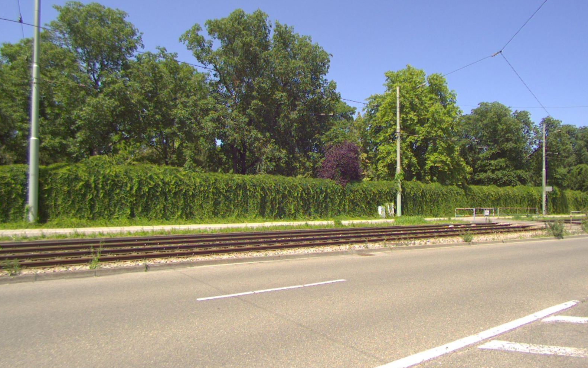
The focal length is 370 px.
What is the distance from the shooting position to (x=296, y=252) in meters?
10.0

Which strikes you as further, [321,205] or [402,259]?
[321,205]

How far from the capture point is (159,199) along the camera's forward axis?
19.9 meters

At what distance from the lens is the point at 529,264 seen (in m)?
8.74

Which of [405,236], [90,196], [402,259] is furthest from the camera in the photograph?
[90,196]

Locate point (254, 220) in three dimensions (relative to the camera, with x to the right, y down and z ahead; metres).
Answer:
(-2.39, 2.07, 21.68)

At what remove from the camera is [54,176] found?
17.1 meters

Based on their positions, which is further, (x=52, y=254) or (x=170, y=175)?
(x=170, y=175)

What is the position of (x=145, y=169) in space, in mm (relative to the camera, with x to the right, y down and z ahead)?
(-8037, -756, 19514)

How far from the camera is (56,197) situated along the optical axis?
1714cm

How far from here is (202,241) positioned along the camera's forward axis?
12.0 meters

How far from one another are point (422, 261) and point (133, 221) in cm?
1489

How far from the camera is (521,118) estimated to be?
47.3 metres

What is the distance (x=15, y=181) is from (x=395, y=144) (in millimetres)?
25800

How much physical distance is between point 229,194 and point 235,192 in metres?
0.47

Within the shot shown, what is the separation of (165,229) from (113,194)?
16.8 feet

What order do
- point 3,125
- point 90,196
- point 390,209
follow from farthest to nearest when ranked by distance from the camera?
point 3,125, point 390,209, point 90,196

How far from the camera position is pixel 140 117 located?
2692cm

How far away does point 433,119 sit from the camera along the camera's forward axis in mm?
35583

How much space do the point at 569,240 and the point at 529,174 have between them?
40237mm

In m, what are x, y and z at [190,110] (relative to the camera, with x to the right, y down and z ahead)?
(-8.32, -5.65, 29.27)

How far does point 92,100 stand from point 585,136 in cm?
7323

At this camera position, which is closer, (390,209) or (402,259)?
(402,259)
